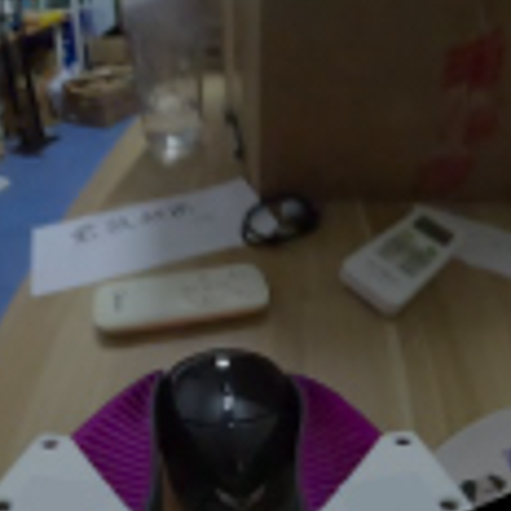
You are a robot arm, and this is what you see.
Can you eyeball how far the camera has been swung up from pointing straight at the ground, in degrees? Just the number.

49

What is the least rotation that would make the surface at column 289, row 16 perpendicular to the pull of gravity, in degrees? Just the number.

90

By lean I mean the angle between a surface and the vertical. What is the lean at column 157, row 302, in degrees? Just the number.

89

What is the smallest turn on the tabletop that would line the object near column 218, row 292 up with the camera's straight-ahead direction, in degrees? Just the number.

74

